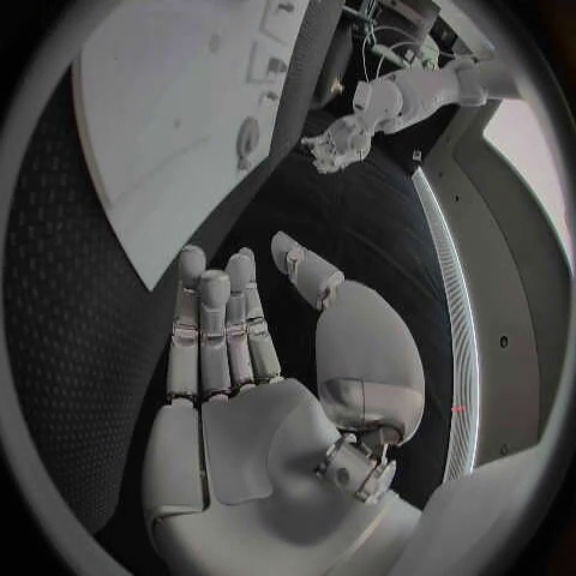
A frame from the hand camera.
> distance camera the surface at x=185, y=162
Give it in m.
The depth is 0.144 m.
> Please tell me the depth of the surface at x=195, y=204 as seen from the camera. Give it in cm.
About 20.2 cm from the camera.
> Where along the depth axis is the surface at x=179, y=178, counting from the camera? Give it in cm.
Maybe 14.8 cm.
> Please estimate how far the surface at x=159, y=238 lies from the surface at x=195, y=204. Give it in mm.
Approximately 70 mm.
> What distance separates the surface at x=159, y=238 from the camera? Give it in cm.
The camera is 15.8 cm from the surface at x=159, y=238.
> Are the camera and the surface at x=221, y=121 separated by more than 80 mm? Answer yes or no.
Yes
